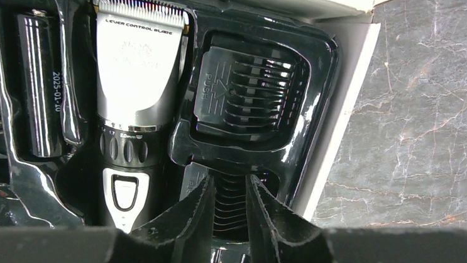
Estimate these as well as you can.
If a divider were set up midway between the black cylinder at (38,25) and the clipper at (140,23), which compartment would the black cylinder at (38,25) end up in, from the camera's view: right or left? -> Left.
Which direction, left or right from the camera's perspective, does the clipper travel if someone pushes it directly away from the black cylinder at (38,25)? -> Right.
